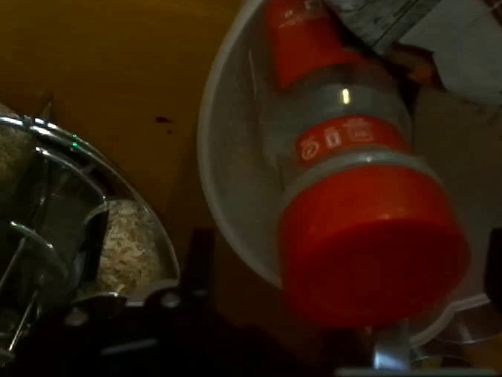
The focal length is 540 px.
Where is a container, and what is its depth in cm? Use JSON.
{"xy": [370, 241], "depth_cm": 14.0}
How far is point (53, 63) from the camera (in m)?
0.257
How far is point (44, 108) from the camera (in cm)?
26.3
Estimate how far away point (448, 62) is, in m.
0.187
